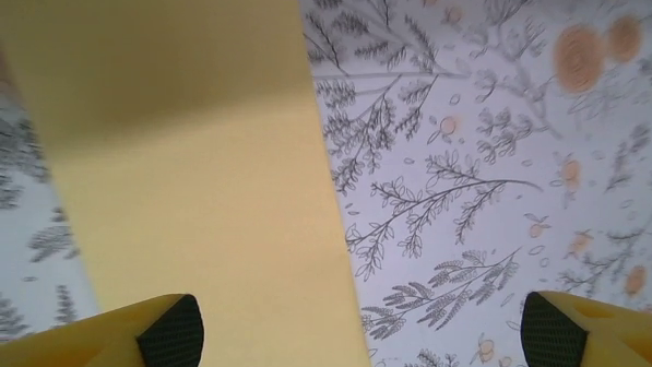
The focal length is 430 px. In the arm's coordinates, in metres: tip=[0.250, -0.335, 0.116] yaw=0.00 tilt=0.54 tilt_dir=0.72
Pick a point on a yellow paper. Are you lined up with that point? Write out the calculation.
Yellow paper: at (197, 211)
Spot straight below the gripper: (264, 214)
Gap right in the image ≈ -0.027 m
Gap up in the image ≈ 0.004 m
Image right, in the arm's axes = (cos(yaw), sin(yaw)) = (cos(0.00), sin(0.00)) = (1.000, 0.000)
Image up, in the arm's axes = (-sin(yaw), cos(yaw)) = (0.000, 1.000)
Move = gap right * image right + gap up * image up = -0.027 * (1.000, 0.000) + 0.004 * (0.000, 1.000) = (-0.027, 0.004) m
Target = tip + move = (0.250, -0.335) + (-0.027, 0.004) = (0.223, -0.331) m
Length of the move = sqrt((-0.027)^2 + 0.004^2) = 0.027 m
Lined up (within 0.02 m)? 0.027 >= 0.02, so no
